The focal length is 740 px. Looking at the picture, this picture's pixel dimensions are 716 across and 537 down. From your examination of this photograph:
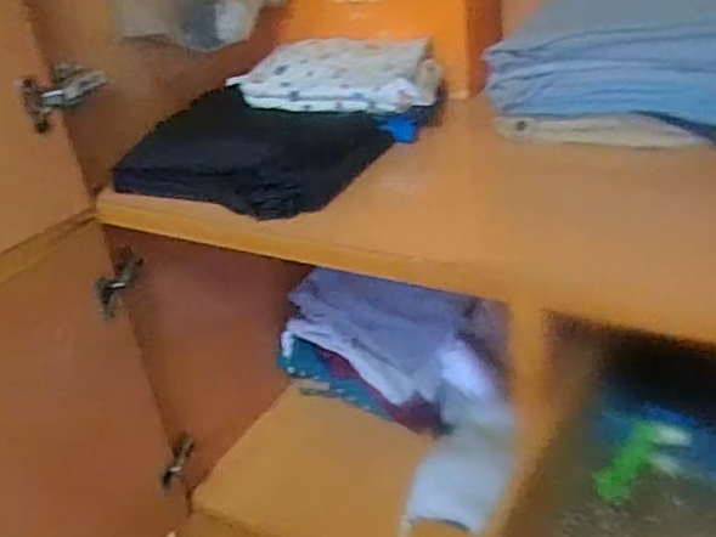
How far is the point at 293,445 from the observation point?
1.226 m

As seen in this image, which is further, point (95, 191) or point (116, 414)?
point (116, 414)

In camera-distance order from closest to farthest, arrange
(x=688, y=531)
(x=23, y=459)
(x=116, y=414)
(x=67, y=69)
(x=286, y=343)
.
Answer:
(x=688, y=531) < (x=67, y=69) < (x=23, y=459) < (x=116, y=414) < (x=286, y=343)

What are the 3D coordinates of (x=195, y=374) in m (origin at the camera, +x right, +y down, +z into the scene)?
(-0.250, 0.163, 1.139)

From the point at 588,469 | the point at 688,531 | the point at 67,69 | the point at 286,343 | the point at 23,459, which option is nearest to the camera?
the point at 688,531

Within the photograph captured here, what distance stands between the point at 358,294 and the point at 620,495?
1.782ft

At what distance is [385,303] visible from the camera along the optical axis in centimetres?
116.9

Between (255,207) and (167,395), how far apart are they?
0.446 metres

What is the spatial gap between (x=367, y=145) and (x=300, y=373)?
0.532 meters

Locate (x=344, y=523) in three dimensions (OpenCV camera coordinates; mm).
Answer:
(-22, 410, 1194)

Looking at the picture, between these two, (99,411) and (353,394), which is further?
(353,394)

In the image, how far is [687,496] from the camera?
2.282 ft

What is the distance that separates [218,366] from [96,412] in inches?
8.48

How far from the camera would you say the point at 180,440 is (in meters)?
1.094

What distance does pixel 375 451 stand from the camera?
1225mm

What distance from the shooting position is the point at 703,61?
2.393 feet

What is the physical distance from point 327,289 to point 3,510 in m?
0.537

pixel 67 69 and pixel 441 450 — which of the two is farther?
pixel 441 450

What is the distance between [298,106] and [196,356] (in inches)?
16.77

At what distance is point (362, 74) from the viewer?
0.919 meters

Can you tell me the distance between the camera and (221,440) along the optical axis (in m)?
1.190

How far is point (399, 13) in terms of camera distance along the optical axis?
3.309 feet

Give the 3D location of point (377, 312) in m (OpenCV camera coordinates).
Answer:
(0.031, 0.070, 1.168)
